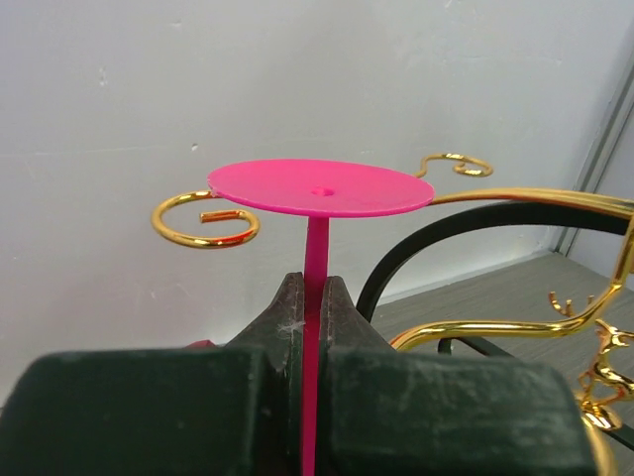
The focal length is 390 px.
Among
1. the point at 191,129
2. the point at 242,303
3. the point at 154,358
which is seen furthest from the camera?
the point at 242,303

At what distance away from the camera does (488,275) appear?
647 mm

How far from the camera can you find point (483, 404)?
31 mm

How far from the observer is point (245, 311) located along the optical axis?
0.478m

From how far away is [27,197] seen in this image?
0.315 m

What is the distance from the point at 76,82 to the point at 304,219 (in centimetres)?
25.6

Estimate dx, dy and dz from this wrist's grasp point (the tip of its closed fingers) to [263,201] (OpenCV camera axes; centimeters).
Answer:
(-1.3, -2.8, -4.1)

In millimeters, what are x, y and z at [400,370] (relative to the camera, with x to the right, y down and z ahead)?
(7, 11, 33)

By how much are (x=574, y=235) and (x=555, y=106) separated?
0.973 ft

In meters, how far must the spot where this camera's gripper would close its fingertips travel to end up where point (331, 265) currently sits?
0.365

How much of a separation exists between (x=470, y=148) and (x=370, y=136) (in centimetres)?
17.6

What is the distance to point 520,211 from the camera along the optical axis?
0.174 metres

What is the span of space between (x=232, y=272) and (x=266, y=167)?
308 mm

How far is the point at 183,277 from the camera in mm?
417

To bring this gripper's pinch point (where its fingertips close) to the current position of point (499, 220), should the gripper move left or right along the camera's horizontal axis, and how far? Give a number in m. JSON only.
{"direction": "right", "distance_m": 0.090}

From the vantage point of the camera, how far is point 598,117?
660mm

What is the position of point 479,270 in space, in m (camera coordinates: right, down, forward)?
(0.281, 0.053, 0.668)

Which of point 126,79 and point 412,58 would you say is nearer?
point 126,79

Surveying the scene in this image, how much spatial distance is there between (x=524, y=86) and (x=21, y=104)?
58.1 centimetres

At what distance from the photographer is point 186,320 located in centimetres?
44.2

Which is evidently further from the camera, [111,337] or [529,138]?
[529,138]

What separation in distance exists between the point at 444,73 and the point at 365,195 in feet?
1.337

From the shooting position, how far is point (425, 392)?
0.105 ft

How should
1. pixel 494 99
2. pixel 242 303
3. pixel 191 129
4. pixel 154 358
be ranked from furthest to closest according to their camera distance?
pixel 494 99, pixel 242 303, pixel 191 129, pixel 154 358

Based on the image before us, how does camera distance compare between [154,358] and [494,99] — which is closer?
[154,358]

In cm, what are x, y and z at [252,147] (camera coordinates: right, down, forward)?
(-6.5, -9.3, 39.0)

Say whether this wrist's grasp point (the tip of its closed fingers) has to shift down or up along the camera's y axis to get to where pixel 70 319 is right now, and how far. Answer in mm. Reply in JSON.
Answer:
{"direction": "down", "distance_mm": 62}
